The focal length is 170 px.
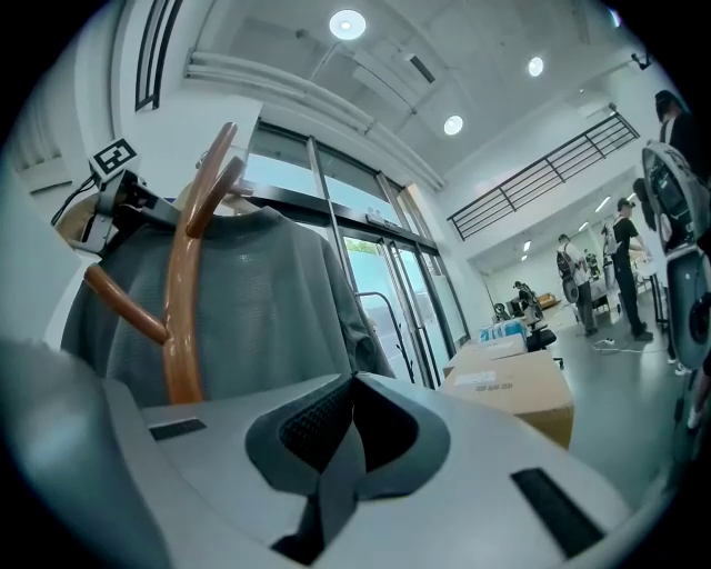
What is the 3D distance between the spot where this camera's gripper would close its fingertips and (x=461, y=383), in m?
0.547

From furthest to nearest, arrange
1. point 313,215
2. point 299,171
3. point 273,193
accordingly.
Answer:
point 299,171 → point 313,215 → point 273,193

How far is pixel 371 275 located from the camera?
1842 millimetres

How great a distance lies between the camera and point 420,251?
272.0 centimetres

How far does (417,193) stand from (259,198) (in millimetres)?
3790

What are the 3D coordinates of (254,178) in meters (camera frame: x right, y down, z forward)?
(-1.043, -1.120, 1.390)

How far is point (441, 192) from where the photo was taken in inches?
169.79

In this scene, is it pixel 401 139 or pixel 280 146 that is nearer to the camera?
pixel 280 146

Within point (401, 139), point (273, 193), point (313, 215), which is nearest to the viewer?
point (273, 193)

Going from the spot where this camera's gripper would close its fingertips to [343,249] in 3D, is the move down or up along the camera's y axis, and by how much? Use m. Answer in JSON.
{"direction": "up", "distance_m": 0.422}

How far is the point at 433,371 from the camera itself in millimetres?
1816

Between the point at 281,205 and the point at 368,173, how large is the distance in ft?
8.803

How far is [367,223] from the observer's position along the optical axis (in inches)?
78.77

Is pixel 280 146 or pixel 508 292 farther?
pixel 508 292

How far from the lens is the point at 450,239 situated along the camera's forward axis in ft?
11.595

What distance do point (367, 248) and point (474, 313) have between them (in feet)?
8.478

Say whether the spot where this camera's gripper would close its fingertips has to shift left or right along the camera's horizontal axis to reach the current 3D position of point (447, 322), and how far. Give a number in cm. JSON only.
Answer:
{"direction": "right", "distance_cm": 144.2}

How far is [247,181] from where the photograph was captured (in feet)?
3.844

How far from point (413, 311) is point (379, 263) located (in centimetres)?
71.8

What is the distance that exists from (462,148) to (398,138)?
2173 mm

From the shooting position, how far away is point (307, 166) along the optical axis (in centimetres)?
204.1

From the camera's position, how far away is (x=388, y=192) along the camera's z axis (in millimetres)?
3187

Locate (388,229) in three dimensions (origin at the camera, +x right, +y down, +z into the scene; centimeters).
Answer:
(44.9, -80.9, 225.7)

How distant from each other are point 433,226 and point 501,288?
2.759 metres

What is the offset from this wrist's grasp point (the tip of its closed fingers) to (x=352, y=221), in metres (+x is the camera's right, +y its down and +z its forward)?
(-0.035, -0.815, 1.767)

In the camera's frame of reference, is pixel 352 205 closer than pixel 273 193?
No

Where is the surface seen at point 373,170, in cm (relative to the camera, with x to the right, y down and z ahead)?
(39.1, -260.0, 328.4)
